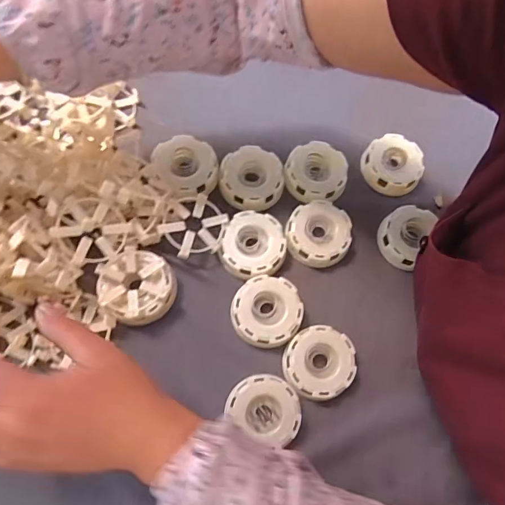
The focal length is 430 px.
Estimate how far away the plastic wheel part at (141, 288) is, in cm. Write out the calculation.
Endpoints: (95, 288), (177, 288)
Physical size ≈ 7.4 cm
Size in the image = 177 − 95 = 82 px
Distance from the camera = focal length × physical size ÷ size in the image = 430 × 7.4 ÷ 82 = 38.8 cm
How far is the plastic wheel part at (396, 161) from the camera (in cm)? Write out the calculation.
Endpoints: (359, 165), (424, 166)
Physical size ≈ 7.2 cm
Size in the image = √((424 − 359)² + (166 − 165)²) = 65 px
Distance from the camera = focal length × physical size ÷ size in the image = 430 × 7.2 ÷ 65 = 47.6 cm
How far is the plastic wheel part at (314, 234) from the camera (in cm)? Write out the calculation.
Endpoints: (318, 200), (318, 268)
Physical size ≈ 7.0 cm
Size in the image = 268 − 200 = 68 px
Distance from the camera = focal length × physical size ÷ size in the image = 430 × 7.0 ÷ 68 = 44.3 cm
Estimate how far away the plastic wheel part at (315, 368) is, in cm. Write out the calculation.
Endpoints: (319, 325), (319, 401)
Physical size ≈ 7.1 cm
Size in the image = 401 − 325 = 76 px
Distance from the camera = focal length × physical size ÷ size in the image = 430 × 7.1 ÷ 76 = 40.2 cm
